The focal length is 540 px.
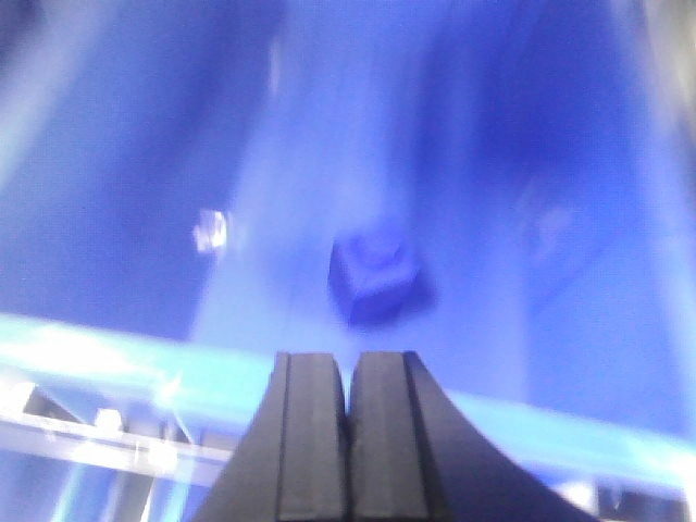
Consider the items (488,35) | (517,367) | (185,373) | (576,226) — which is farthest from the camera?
(488,35)

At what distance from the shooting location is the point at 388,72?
1.916 ft

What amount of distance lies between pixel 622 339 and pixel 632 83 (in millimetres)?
168

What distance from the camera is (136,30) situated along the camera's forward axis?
0.37 meters

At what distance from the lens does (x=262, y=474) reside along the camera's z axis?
0.07 metres

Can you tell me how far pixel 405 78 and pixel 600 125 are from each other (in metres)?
0.26

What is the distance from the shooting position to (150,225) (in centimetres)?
42.6

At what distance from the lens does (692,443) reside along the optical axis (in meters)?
0.22

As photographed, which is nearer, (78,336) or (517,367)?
(78,336)

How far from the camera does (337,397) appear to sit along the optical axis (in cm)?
9.2

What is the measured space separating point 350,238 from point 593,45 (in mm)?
238

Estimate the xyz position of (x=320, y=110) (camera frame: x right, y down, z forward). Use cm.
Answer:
(-2.8, -13.5, 54.3)

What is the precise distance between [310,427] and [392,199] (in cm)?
41.5

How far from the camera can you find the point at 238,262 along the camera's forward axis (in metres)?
0.43

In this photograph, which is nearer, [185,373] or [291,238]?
[185,373]

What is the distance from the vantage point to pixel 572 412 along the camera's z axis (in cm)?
33.1

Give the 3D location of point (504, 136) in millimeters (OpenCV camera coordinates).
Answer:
(160, -110, 550)

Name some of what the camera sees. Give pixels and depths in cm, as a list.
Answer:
- bin (566, 163): 41.6 cm
